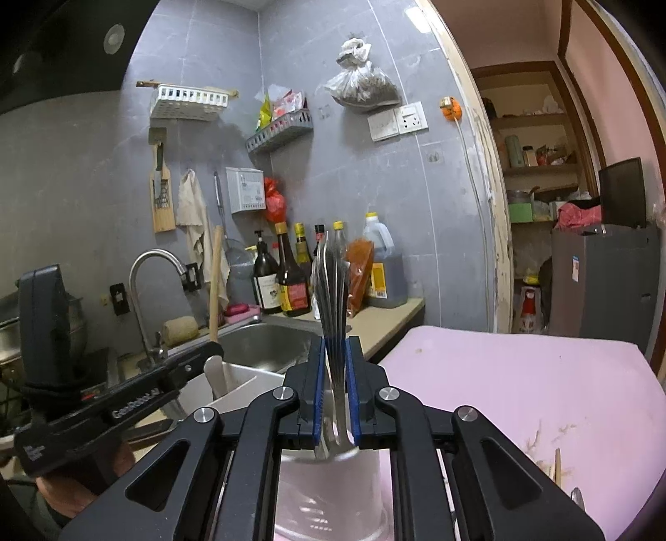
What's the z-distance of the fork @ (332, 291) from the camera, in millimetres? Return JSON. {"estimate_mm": 116}
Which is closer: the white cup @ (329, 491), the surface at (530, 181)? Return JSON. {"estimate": "white cup @ (329, 491)"}
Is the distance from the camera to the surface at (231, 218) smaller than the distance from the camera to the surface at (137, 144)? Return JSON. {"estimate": false}
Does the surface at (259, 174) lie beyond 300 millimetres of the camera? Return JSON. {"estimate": true}
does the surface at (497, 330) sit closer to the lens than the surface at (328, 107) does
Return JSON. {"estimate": true}
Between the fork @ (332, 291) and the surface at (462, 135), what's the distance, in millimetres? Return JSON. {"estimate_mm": 640}
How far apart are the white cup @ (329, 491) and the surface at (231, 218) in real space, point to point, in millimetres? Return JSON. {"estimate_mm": 855}
